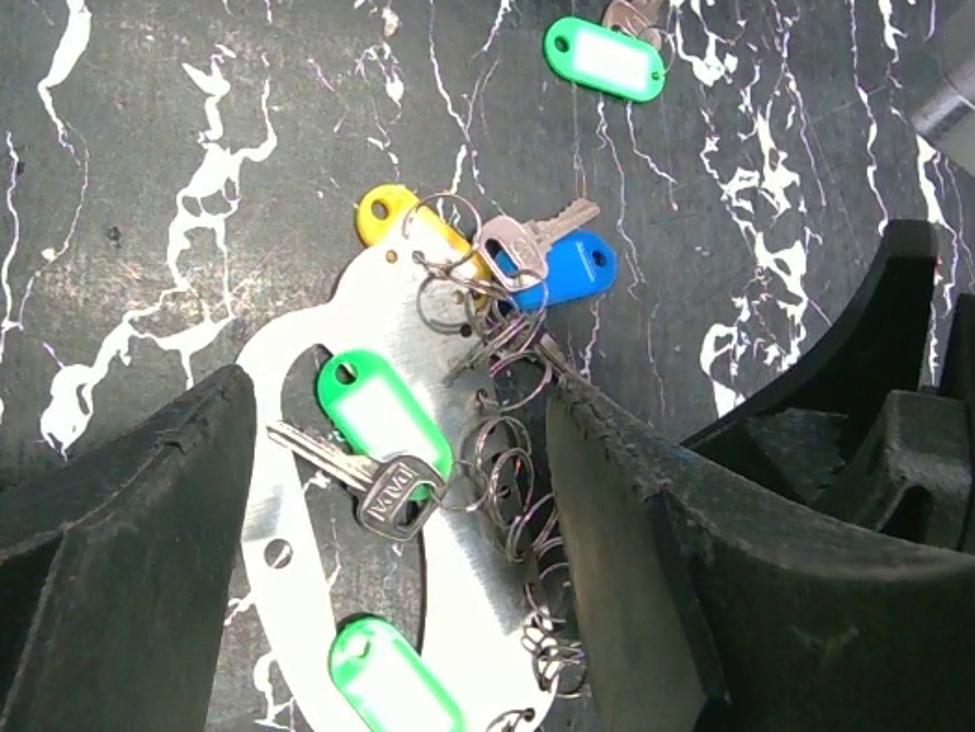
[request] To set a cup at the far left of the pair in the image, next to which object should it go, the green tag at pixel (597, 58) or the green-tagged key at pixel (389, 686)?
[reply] the green-tagged key
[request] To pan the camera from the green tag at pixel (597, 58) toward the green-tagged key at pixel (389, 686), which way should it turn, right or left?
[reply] left
